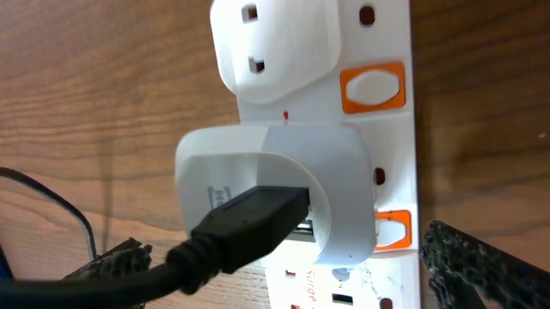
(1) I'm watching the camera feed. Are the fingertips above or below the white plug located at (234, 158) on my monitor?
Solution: below
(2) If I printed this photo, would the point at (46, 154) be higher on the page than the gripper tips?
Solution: yes
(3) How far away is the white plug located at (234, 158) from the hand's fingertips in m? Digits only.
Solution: 0.038
